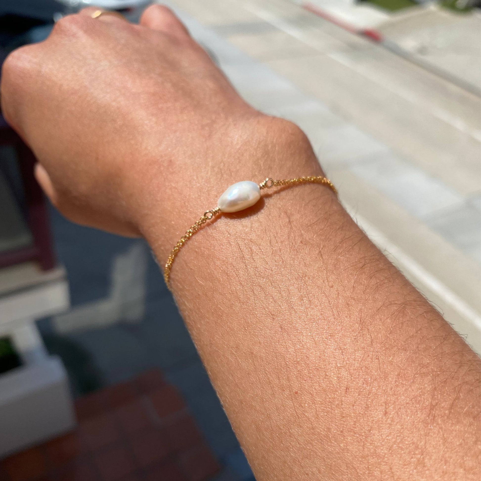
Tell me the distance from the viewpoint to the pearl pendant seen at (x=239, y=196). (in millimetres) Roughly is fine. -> It's 208 millimeters away.
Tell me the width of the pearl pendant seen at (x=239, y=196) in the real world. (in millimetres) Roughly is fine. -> Best guess: 8 millimeters.
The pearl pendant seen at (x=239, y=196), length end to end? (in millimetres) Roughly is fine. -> About 14 millimeters.
